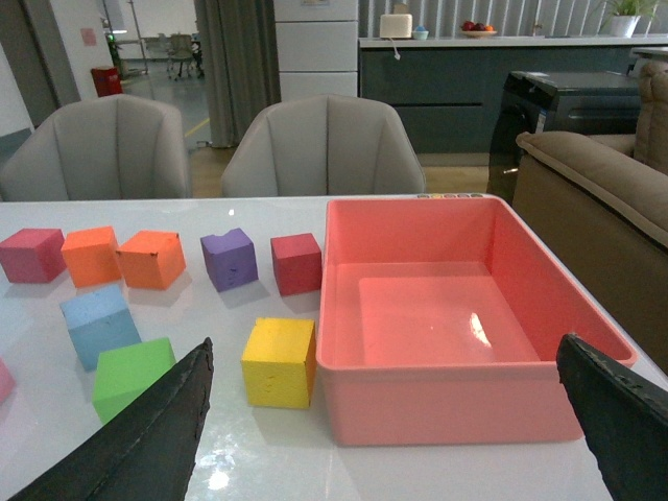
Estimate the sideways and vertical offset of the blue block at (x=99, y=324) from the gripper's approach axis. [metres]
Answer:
The in-plane displacement from the gripper axis to the blue block at (x=99, y=324) amounts to 0.256 m left and 0.210 m down.
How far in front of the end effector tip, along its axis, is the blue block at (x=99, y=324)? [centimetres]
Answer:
Measured along the approach axis, the fingertips are short of the blue block at (x=99, y=324) by 26.3 cm.
